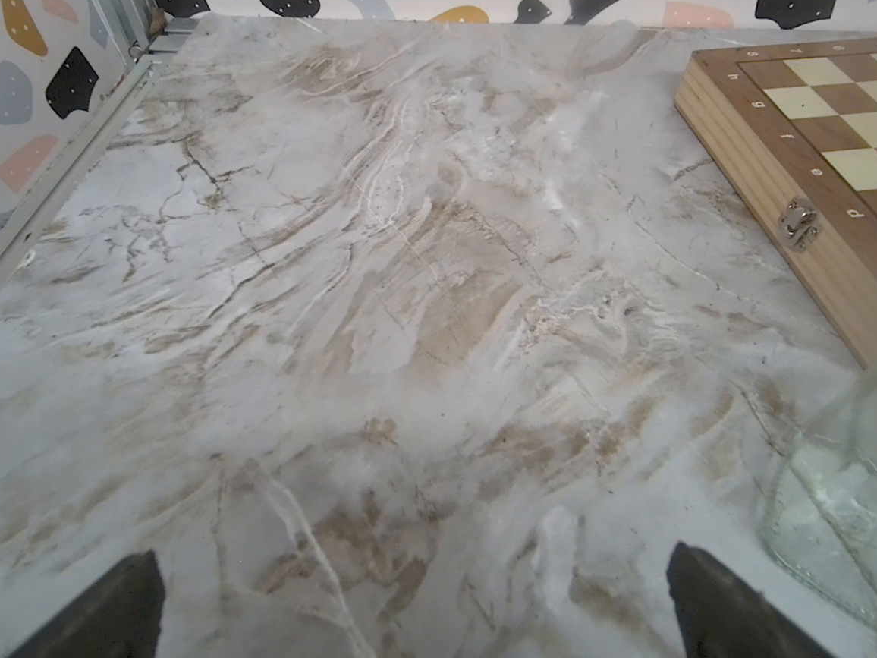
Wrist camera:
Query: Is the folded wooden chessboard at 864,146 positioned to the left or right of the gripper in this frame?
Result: Right.
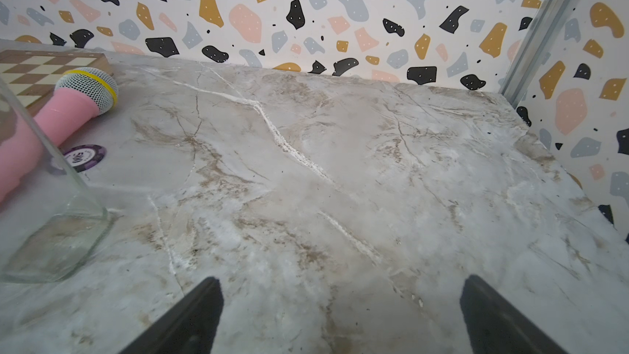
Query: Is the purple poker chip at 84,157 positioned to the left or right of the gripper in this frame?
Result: Left.
